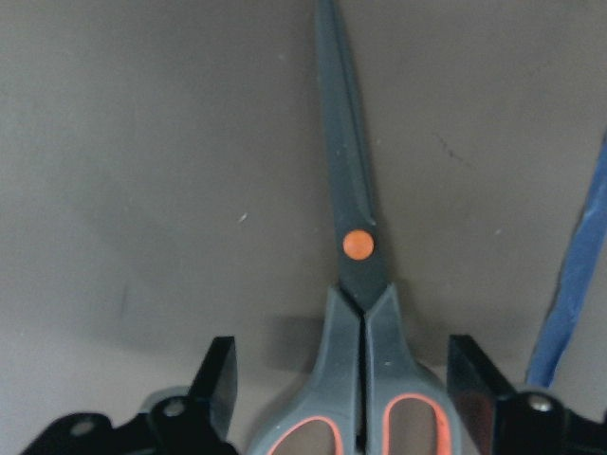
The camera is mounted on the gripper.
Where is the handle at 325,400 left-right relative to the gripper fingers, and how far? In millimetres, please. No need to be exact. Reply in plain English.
Probably 5 millimetres left.
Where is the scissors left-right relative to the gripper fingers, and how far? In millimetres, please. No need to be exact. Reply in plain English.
Probably 9 millimetres right.
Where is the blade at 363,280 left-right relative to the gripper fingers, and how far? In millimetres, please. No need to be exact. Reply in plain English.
Probably 8 millimetres right.
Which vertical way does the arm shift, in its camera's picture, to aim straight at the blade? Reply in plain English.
Go up.
